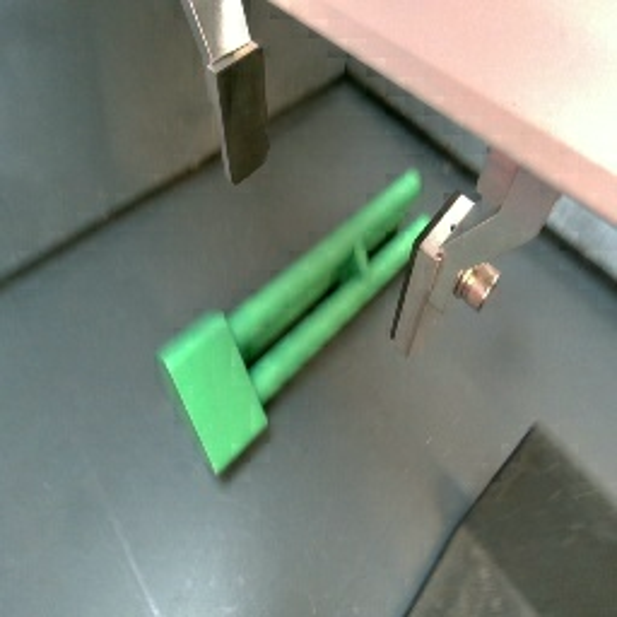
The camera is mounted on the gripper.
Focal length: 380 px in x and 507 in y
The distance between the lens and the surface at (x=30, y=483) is 0.15 metres.
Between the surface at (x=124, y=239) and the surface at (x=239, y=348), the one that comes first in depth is the surface at (x=239, y=348).
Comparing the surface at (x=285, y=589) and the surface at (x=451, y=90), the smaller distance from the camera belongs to the surface at (x=451, y=90).
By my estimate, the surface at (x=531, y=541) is 0.13 metres from the camera.
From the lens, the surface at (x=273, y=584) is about 0.14 metres away.
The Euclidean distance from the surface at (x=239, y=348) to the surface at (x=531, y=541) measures 0.12 metres.
